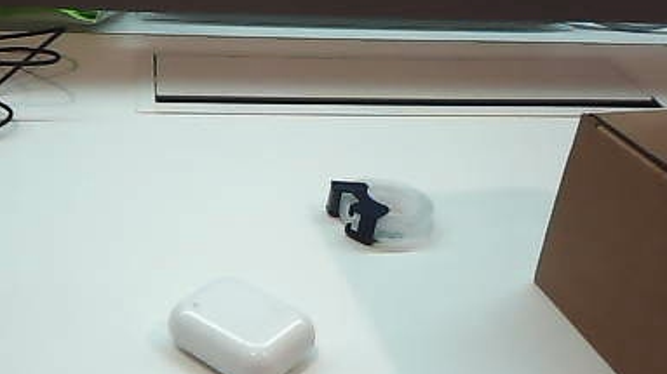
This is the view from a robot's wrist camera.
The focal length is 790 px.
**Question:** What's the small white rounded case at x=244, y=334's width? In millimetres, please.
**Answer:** 55 mm

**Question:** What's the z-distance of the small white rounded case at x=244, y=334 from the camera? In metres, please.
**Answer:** 0.309 m

